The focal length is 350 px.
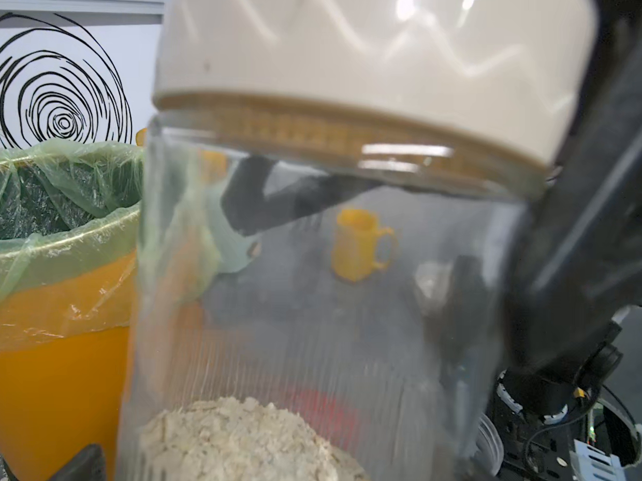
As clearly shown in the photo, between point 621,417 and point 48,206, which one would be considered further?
point 621,417

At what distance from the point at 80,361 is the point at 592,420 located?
0.56 meters

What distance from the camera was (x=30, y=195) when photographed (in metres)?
0.34

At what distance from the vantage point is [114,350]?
0.828ft

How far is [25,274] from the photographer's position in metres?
0.19

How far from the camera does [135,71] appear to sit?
2.318 feet

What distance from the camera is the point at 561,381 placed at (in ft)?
1.33

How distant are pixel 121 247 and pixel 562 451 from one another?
0.48 meters

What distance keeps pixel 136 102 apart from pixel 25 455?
666 mm

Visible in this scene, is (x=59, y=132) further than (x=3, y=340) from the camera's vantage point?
Yes

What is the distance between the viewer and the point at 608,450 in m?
0.42

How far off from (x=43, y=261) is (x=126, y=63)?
0.65 m

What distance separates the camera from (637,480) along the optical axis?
0.40 meters

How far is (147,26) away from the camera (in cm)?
71.3

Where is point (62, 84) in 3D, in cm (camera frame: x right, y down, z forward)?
(-46.8, -26.5, 57.4)

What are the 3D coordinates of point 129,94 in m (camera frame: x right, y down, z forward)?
(-0.412, -0.291, 0.701)

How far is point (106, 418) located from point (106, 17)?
2.253 feet

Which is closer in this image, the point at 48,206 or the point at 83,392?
the point at 83,392

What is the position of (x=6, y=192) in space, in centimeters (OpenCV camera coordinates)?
(-32.8, -4.8, 31.8)

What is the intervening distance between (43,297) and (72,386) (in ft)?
0.28

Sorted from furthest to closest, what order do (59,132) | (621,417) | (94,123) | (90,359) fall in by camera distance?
1. (94,123)
2. (59,132)
3. (621,417)
4. (90,359)

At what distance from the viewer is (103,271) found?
8.62 inches

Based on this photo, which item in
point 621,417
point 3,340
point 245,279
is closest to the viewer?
point 245,279
